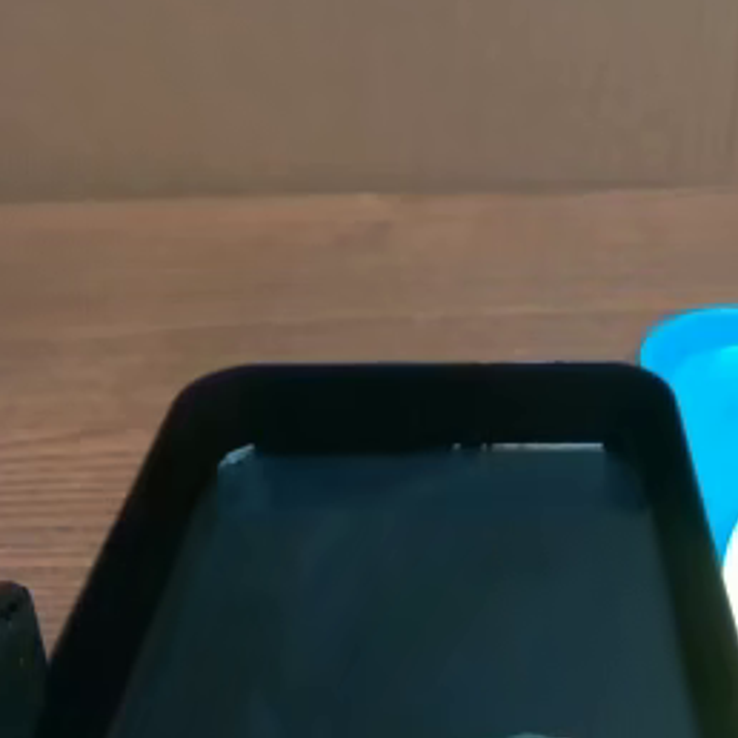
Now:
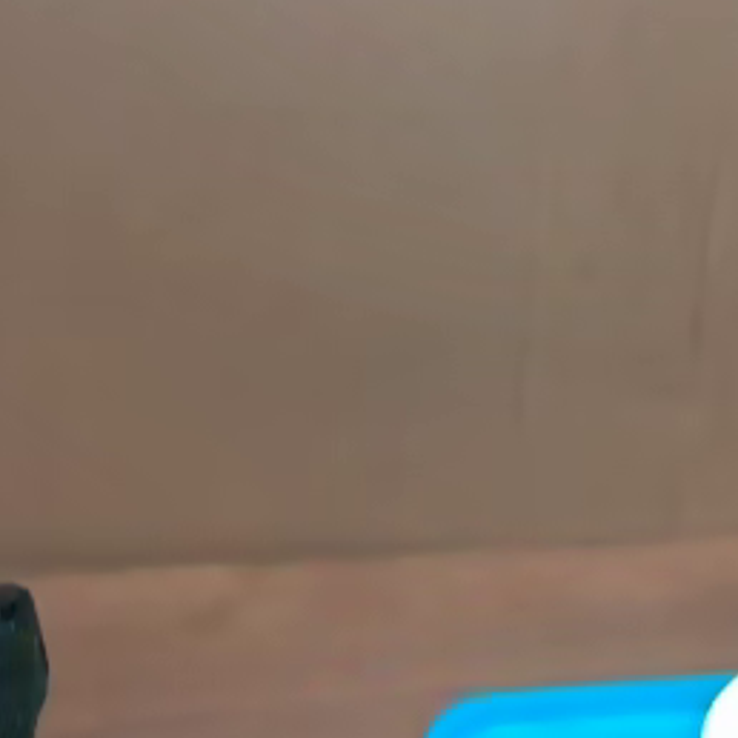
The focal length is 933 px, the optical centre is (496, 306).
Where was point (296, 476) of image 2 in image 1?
[461, 79]
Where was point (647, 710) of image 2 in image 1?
out of view
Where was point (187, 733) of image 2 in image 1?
[337, 337]
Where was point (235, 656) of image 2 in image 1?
[394, 271]
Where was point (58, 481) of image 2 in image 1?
[181, 83]
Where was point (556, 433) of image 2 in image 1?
out of view
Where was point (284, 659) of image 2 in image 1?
[453, 274]
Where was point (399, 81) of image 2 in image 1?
out of view
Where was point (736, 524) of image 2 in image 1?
out of view
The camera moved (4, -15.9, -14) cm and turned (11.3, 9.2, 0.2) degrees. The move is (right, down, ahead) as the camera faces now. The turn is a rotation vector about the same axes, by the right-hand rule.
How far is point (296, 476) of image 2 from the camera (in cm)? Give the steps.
Match in image 1: (461, 79)
Lens distortion: small
With the camera's turn undone = (461, 79) rotated by (-11.3, -9.2, -0.2) degrees = (311, 266)
Shift in y = 266 - 476 = -210 px
Pixels from centre = 266 - 306 = -40 px
Depth = (focal length * move down - pixels from centre * move ahead) / shift = (933 * (-15.9) - (-40) * (-14)) / (-210) = (-14834.7 - 560) / (-210) = -15394.7 / (-210) = 73.3 cm
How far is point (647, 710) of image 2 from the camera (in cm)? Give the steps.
Match in image 1: out of view, so can't triangulate
Depth by eye ≈ 60.0 cm
